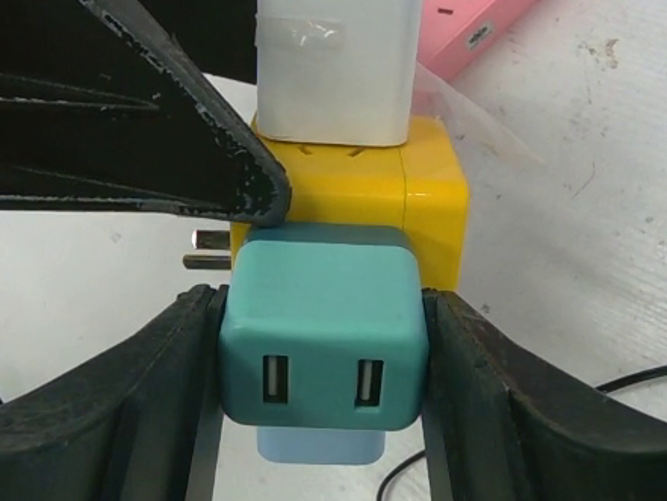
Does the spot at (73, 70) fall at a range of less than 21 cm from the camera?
yes
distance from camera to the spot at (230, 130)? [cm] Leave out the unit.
13.8
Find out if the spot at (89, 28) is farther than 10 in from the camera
no
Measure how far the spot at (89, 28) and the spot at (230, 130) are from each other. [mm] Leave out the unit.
34
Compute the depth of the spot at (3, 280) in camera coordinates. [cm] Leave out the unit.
49.1
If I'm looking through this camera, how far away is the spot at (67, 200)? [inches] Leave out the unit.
5.6
